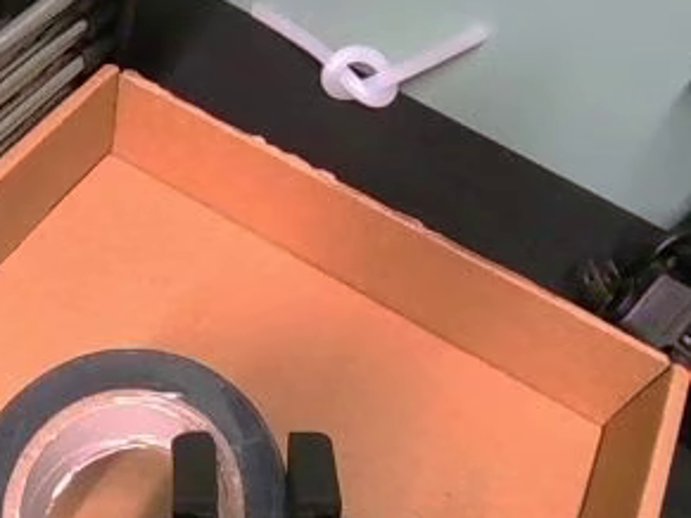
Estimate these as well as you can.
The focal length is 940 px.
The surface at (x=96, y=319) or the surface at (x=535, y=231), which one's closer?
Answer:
Of the surface at (x=96, y=319) and the surface at (x=535, y=231), the one nearer the lens is the surface at (x=96, y=319).
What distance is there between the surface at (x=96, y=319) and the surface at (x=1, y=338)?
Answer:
From the surface at (x=96, y=319) to the surface at (x=1, y=338) it is 29 millimetres.
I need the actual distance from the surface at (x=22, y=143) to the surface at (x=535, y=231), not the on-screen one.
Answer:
In the real scene, the surface at (x=22, y=143) and the surface at (x=535, y=231) are separated by 187 millimetres, point to point.
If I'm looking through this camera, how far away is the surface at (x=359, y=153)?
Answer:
The range from the camera to the surface at (x=359, y=153) is 358 millimetres.
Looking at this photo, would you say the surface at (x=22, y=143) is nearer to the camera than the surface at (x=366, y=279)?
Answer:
Yes
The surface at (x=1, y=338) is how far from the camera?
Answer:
The camera depth at the surface at (x=1, y=338) is 273 millimetres.
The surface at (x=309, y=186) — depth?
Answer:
The camera's distance to the surface at (x=309, y=186) comes out to 298 millimetres.
